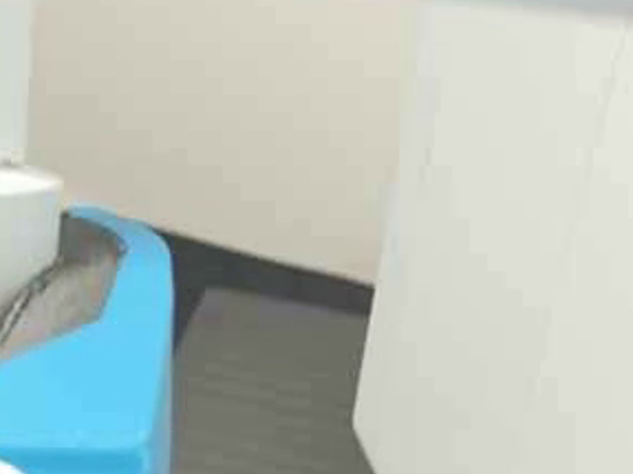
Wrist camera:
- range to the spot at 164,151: 46 inches.
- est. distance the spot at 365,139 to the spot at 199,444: 22 inches.
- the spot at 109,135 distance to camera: 46 inches.
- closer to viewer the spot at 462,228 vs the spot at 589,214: The spot at 589,214.
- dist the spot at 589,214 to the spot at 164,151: 35 inches.
